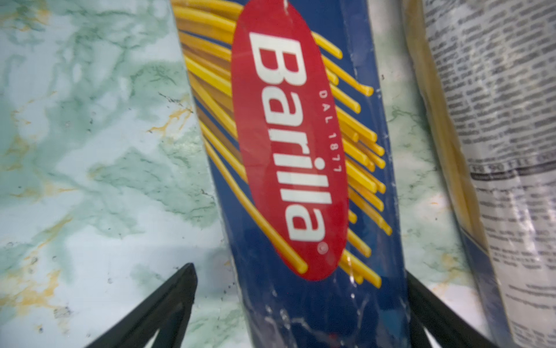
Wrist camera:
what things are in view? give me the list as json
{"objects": ["blue barilla pasta box", "second package with printed text on it", "marbled surface", "dark gripper fingers"]}
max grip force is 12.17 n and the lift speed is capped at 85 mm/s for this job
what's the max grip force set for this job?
the max grip force is 12.17 n.
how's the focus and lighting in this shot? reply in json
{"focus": "a bit soft, with blurry small print", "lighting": "bright enough to see everything clearly"}
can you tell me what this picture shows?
a blue barilla box with spaghetti pictured on it sits between dark gripper fingers over a green and white marbled surface, with another printed package off to the right.
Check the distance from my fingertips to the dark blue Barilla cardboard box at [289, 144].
65mm.
